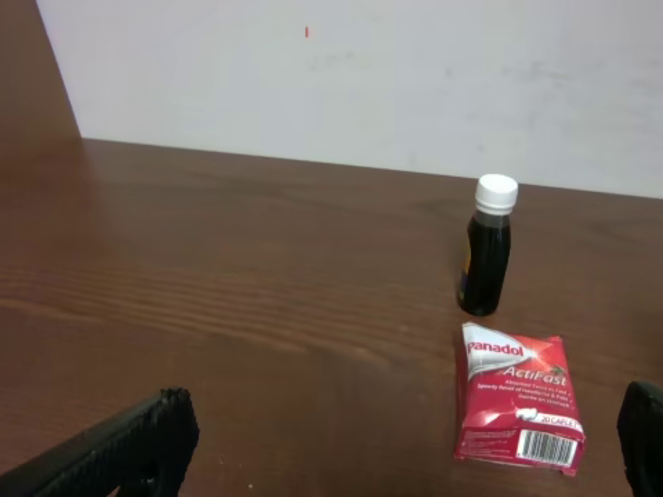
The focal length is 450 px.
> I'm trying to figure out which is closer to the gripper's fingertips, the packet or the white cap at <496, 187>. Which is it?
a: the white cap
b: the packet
b
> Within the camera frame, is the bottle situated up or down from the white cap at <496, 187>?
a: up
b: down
b
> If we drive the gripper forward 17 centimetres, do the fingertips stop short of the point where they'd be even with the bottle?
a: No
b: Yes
b
